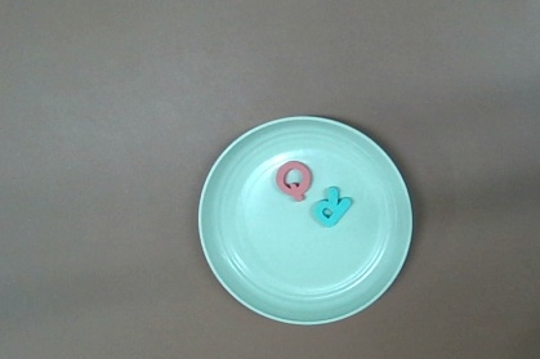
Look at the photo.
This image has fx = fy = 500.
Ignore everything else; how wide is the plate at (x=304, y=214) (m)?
The plate at (x=304, y=214): about 0.199 m.
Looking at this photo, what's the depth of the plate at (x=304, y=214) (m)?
The plate at (x=304, y=214) sits about 0.485 m away.
